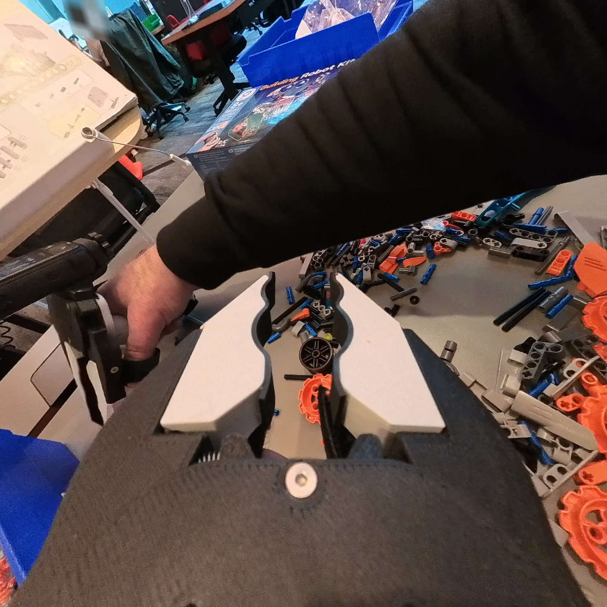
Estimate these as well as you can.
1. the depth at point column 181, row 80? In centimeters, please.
307.7 cm
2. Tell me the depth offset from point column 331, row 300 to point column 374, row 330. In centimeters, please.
-4.0 cm
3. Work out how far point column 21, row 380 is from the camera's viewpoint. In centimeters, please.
37.7 cm
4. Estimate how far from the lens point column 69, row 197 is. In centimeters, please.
25.5 cm
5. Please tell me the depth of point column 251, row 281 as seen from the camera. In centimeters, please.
32.0 cm
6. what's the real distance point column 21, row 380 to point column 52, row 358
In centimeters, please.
5.4 cm
